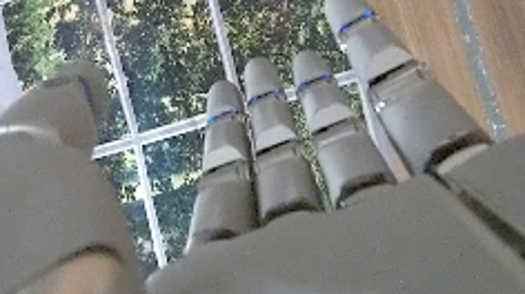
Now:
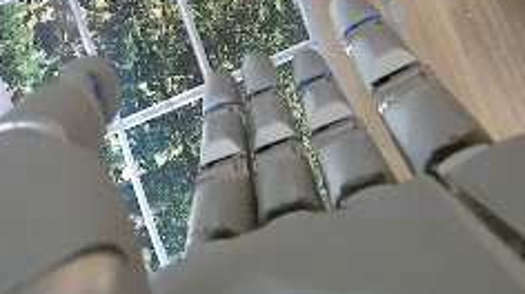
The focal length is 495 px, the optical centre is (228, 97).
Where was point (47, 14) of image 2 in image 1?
[72, 13]
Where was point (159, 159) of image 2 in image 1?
[175, 180]
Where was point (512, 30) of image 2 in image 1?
out of view
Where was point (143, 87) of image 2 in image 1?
[166, 102]
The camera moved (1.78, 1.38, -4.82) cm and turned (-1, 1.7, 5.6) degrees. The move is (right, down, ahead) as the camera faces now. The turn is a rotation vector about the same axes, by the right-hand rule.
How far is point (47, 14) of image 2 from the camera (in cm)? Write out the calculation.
Match in image 1: (72, 13)
Lens distortion: small, but non-square pixels can throw off triangulation
Estimated depth ≈ 64.1 cm
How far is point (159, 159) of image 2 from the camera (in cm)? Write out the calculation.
Match in image 1: (175, 180)
Lens distortion: small, but non-square pixels can throw off triangulation
Estimated depth ≈ 62.2 cm
